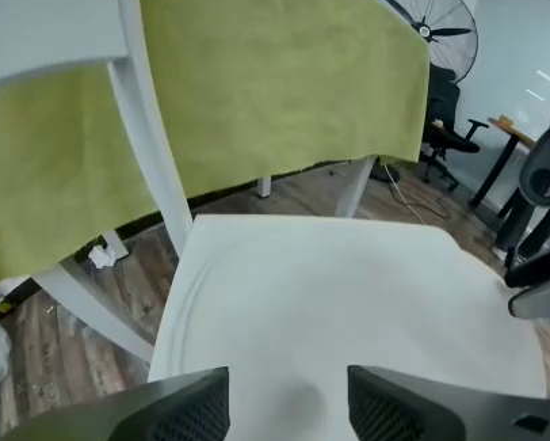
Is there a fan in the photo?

Yes, at the top right.

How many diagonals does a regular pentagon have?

A regular pentagon has five diagonals.

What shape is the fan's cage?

Round

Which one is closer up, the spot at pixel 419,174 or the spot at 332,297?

the spot at 332,297

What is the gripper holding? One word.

Nothing

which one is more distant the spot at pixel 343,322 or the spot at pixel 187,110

the spot at pixel 187,110

